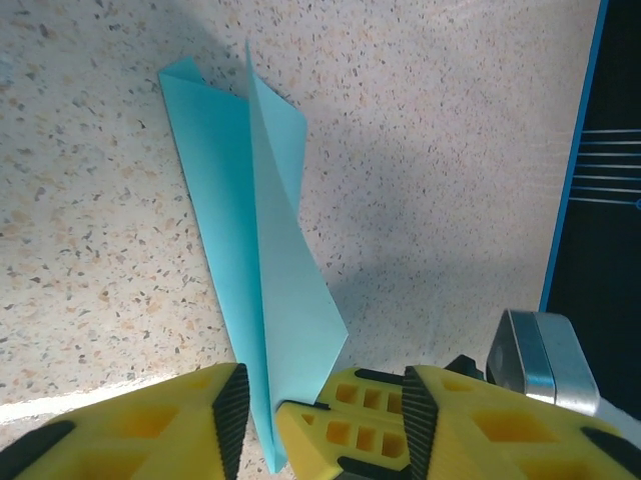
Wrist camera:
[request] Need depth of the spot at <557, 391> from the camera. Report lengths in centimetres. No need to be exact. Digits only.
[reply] 12
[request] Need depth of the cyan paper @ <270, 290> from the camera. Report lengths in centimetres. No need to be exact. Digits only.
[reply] 16
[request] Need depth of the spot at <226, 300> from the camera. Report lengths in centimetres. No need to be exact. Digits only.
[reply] 19
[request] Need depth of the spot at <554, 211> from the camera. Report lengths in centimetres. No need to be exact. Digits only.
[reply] 57
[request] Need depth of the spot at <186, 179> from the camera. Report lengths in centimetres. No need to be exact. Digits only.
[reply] 16
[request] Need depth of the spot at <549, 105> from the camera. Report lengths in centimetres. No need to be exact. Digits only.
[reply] 48
